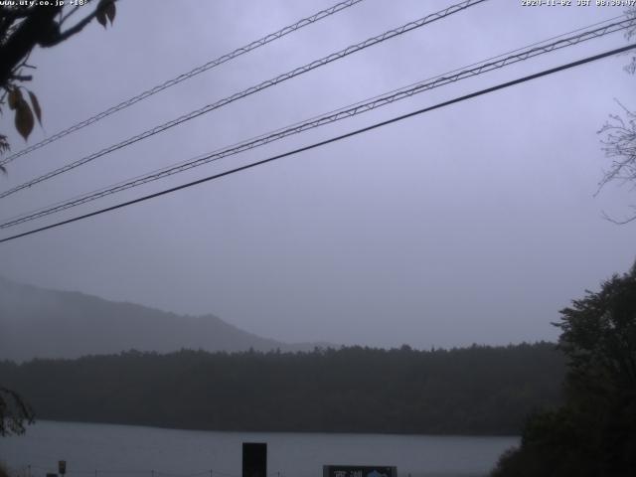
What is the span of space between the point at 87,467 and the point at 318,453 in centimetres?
1314

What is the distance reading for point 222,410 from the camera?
7944 centimetres

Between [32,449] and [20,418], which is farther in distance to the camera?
[32,449]

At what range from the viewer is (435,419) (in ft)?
228

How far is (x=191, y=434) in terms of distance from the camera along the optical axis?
67.6 metres

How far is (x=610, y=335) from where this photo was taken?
22.9m

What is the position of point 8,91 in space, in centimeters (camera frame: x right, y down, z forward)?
(-150, -71, 362)

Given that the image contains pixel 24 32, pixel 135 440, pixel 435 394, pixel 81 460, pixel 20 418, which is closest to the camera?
pixel 24 32

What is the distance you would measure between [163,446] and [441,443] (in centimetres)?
2008

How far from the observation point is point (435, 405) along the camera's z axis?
7106cm

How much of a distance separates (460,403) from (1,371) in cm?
4680

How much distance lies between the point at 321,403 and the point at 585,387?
2340 inches

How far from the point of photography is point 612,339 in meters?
22.7

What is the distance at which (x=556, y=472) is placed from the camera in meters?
21.1

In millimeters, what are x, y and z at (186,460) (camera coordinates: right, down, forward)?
(-7421, 12517, 42219)

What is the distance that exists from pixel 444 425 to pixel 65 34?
224 feet

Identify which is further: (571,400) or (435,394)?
(435,394)

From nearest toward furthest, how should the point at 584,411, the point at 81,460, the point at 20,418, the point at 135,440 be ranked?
the point at 20,418 → the point at 584,411 → the point at 81,460 → the point at 135,440

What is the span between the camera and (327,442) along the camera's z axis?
5534cm

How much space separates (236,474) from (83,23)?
34942mm

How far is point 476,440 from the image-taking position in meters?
58.9

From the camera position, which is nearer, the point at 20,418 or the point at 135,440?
the point at 20,418

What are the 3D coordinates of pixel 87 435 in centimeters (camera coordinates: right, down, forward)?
(-1735, 1488, 5650)
